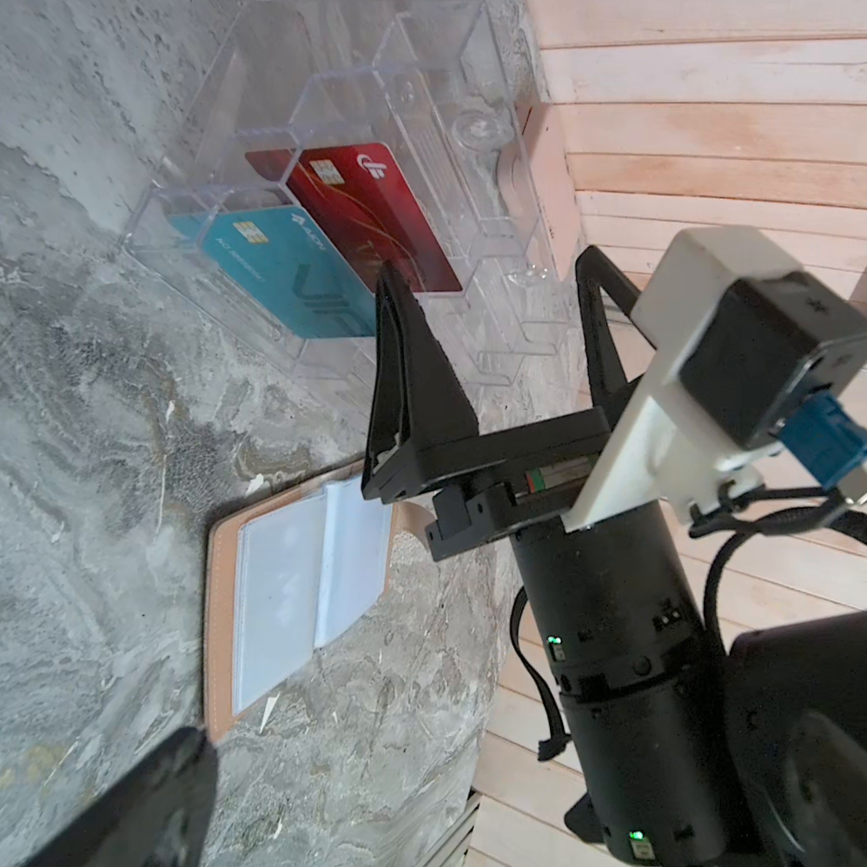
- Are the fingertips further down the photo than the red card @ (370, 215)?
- Yes.
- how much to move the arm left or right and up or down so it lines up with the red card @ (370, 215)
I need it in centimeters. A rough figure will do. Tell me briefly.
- About 5 centimeters to the left and 5 centimeters up.
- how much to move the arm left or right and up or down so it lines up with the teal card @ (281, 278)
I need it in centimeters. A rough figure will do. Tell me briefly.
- About 9 centimeters to the left and 3 centimeters up.
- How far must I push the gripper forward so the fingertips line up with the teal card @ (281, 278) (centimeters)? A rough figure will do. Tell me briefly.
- Approximately 17 centimeters.
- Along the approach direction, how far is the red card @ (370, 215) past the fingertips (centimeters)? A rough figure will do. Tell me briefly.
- That'd be 16 centimeters.
